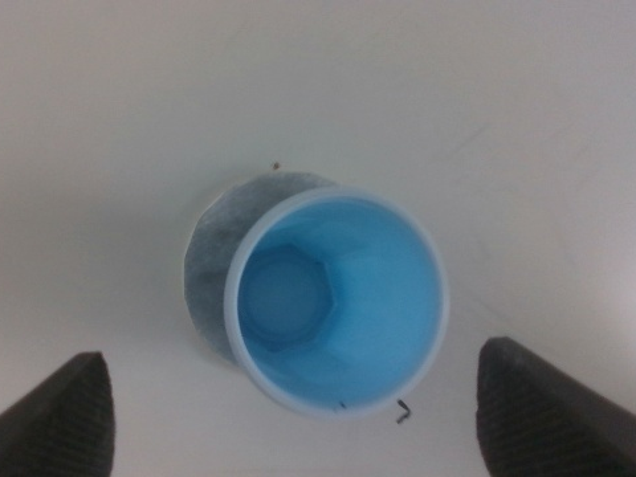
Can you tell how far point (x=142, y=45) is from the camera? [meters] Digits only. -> 0.255
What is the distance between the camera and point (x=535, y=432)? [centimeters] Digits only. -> 9.8
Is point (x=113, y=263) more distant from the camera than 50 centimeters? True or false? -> false
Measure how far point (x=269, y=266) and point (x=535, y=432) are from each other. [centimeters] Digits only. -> 16.8
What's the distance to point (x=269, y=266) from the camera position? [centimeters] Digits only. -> 25.6
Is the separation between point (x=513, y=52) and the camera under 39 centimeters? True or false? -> true
